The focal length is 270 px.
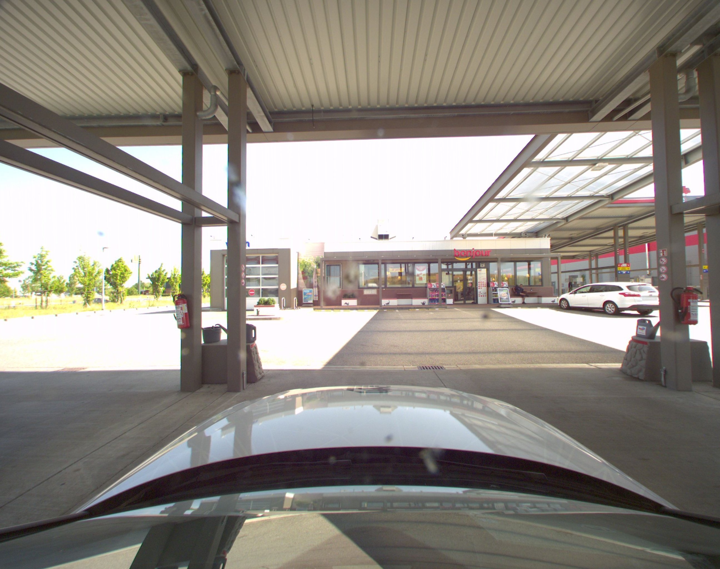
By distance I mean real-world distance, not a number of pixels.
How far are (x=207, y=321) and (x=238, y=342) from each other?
929 cm

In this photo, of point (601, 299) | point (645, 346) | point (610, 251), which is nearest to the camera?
point (645, 346)

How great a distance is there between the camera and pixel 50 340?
8223 millimetres

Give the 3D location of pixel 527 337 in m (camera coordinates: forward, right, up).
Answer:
(7.62, 4.59, -1.51)

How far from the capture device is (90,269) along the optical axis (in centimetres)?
2401

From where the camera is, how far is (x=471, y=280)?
18.4m

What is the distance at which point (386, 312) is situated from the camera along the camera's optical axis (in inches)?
589

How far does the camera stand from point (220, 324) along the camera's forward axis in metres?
4.36

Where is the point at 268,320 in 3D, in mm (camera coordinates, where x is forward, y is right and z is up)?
(11762, -4228, -1608)

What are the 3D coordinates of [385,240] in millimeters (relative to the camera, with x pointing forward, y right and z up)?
(21272, 1637, 3302)

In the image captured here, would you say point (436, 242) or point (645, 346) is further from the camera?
point (436, 242)

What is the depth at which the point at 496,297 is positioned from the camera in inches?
703

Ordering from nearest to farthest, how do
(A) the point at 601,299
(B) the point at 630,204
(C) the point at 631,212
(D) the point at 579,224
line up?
(A) the point at 601,299, (B) the point at 630,204, (C) the point at 631,212, (D) the point at 579,224

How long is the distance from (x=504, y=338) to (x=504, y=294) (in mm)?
10026

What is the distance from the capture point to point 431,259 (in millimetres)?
18338

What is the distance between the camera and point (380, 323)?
10.8 meters

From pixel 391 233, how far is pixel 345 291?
6195 mm

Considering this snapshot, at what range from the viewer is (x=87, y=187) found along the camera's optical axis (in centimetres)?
253

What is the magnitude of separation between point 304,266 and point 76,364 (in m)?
13.4

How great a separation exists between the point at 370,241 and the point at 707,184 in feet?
50.2

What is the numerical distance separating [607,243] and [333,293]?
28.4 meters

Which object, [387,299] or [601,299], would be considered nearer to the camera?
[601,299]

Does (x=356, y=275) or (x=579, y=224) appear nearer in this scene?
(x=356, y=275)
